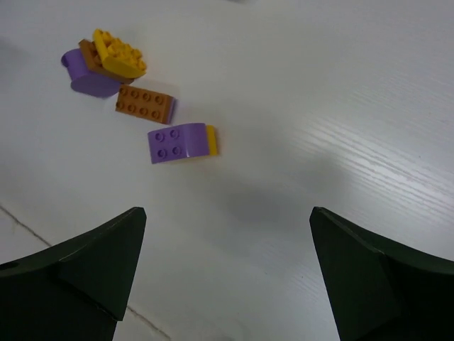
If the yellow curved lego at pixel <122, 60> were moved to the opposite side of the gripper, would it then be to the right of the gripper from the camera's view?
yes
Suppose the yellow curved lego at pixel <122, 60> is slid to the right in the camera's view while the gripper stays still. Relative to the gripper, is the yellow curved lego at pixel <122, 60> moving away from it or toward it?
toward it
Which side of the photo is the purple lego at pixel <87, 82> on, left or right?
left
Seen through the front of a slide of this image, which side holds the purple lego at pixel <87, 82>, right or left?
left
